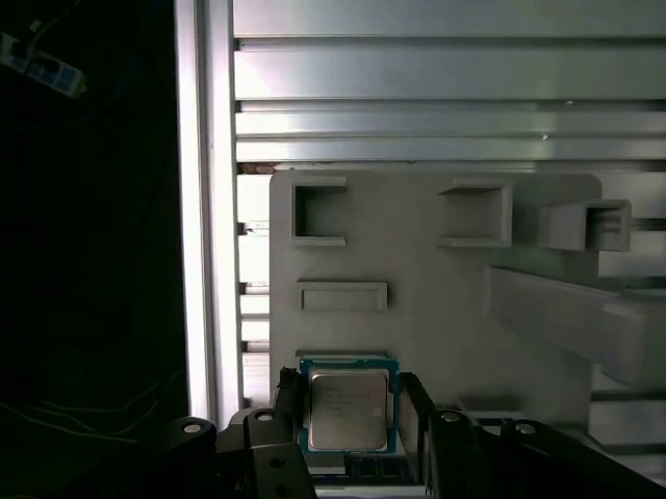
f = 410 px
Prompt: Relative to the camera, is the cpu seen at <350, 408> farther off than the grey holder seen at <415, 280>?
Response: no

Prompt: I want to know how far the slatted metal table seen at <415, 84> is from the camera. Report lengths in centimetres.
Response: 26.8

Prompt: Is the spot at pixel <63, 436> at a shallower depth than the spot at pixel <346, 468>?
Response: no

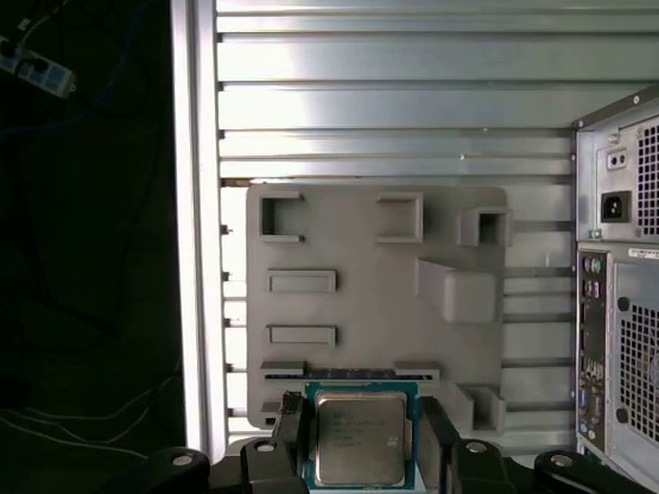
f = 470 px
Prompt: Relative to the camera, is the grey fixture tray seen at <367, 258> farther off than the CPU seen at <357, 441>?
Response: yes

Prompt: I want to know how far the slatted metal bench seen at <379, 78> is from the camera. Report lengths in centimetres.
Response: 39.6

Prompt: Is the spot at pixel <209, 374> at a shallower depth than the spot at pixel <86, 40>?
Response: yes

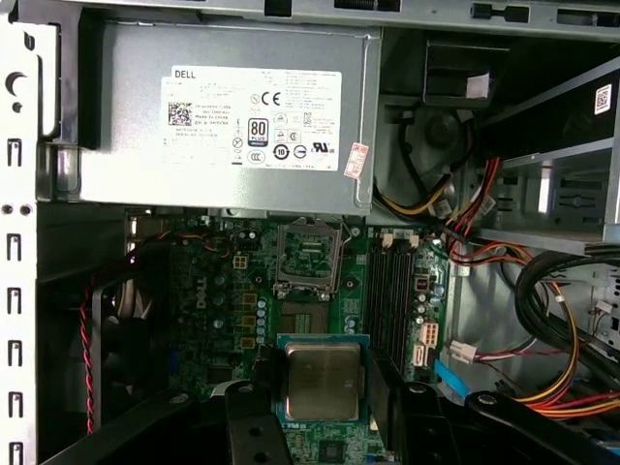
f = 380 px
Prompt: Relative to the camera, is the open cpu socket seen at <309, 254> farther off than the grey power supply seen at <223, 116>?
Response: yes

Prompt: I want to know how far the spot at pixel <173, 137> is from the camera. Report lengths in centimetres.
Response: 16.6

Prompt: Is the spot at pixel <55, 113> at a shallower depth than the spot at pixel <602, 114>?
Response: yes

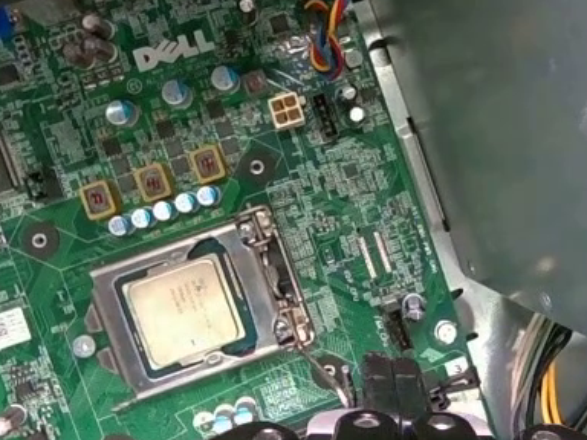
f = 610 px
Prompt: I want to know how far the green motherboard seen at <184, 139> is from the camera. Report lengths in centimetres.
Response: 20.9

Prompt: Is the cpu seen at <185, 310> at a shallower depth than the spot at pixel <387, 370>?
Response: no

